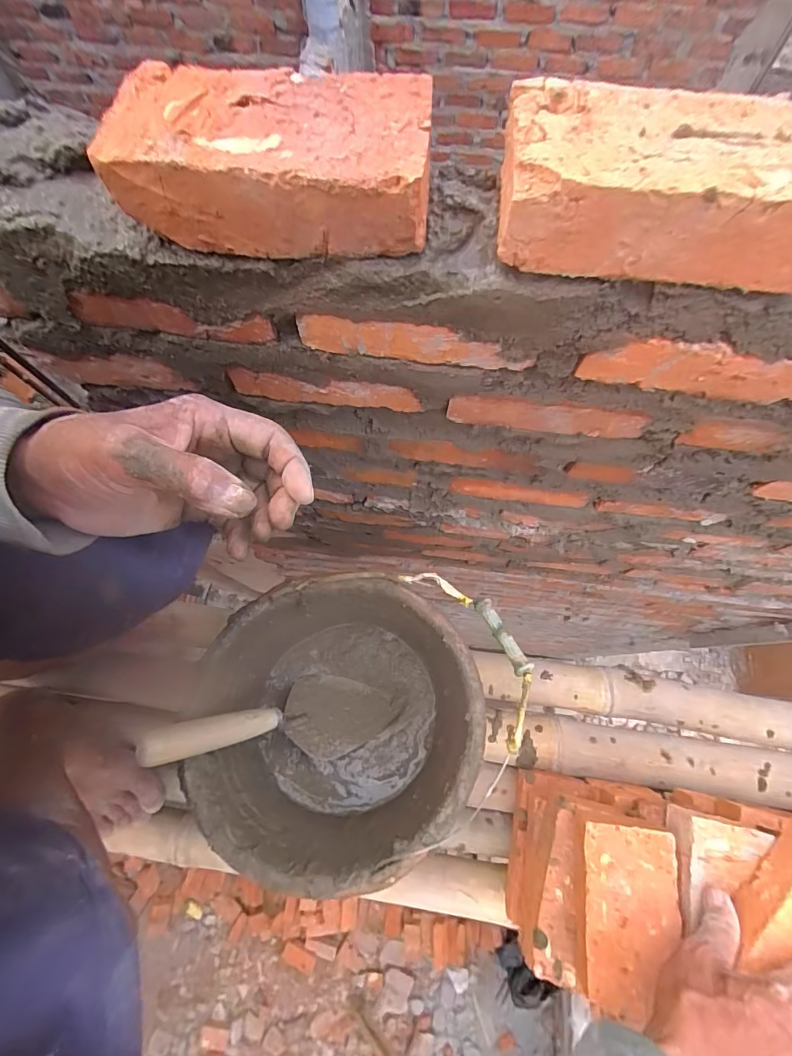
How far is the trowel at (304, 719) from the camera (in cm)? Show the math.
Opposite edges: (145, 733), (391, 724)
True size: about 25.1 cm
Size in pixels = sqrt((391 - 145)^2 + (733 - 724)^2) = 246 px
Focal length: about 440 px
Depth = focal length * true size / size in pixels = 440 * 25.1 / 246 = 44.9 cm
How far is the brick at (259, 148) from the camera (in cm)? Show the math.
Opposite edges: (88, 154), (429, 171)
True size: about 17.6 cm
Size in pixels = sqrt((429 - 88)^2 + (171 - 154)^2) = 341 px
Depth = focal length * true size / size in pixels = 440 * 17.6 / 341 = 22.7 cm
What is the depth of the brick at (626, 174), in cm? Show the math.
Opposite edges: (501, 172), (791, 196)
True size: about 14.2 cm
Size in pixels = sqrt((791 - 501)^2 + (196 - 172)^2) = 291 px
Depth = focal length * true size / size in pixels = 440 * 14.2 / 291 = 21.5 cm
